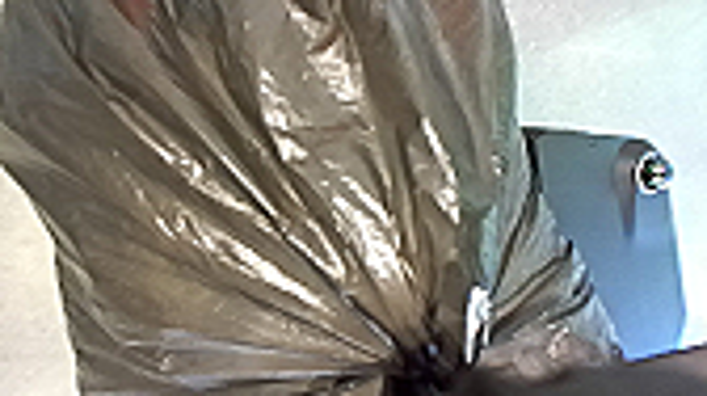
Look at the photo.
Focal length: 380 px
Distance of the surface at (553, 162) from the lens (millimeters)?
467 millimeters
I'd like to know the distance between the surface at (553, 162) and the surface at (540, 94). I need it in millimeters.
454 millimeters
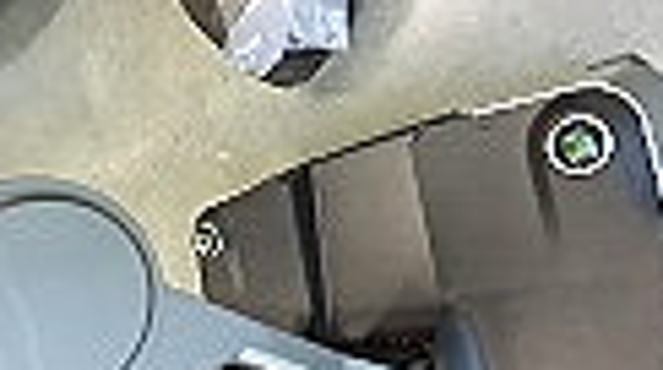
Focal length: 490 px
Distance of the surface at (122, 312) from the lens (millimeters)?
298 millimeters
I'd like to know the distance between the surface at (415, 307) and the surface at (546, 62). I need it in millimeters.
399 millimeters
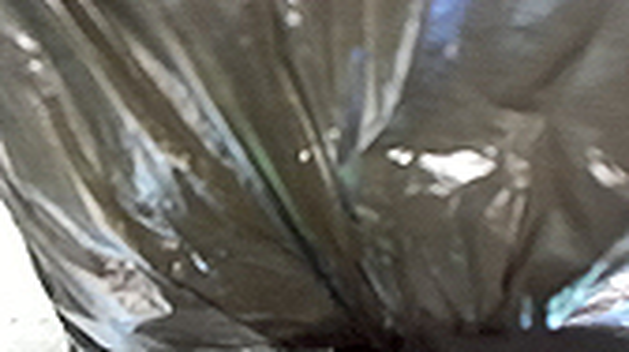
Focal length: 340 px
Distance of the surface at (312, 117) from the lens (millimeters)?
134 millimeters
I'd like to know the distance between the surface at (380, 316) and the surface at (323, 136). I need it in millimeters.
76 millimeters
